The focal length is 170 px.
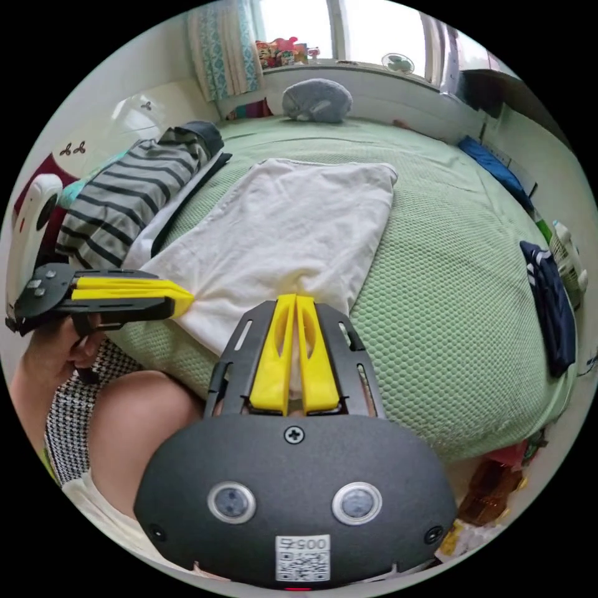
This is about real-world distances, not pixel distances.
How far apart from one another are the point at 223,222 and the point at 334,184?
204 mm

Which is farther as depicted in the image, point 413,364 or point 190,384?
point 190,384

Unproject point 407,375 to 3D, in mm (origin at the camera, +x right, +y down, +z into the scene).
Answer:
(107, 73, 146)

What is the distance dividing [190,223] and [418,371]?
439mm

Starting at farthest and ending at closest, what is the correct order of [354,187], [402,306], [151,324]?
1. [354,187]
2. [151,324]
3. [402,306]

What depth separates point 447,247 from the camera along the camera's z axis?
202 millimetres

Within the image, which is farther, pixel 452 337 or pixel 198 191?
pixel 198 191

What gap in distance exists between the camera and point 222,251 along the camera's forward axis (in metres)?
0.219

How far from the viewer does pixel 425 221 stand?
228 millimetres

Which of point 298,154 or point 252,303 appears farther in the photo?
point 298,154

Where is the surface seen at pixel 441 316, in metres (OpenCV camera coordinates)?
(0.165, 0.016, 0.164)

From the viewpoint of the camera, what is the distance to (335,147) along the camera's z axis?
0.405 metres

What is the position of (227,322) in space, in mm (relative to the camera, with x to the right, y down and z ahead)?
(-80, 22, 177)

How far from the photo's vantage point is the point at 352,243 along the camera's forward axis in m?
0.206

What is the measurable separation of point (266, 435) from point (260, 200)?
314mm

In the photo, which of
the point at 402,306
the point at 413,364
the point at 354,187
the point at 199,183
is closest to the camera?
the point at 413,364

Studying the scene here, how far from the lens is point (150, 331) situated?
20.6cm

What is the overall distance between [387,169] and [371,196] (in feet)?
0.262

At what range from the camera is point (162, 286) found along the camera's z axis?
14.5 cm

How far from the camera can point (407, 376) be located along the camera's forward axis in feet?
0.479

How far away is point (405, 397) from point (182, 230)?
443 millimetres

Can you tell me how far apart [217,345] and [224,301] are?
5.0cm

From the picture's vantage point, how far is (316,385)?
66 millimetres
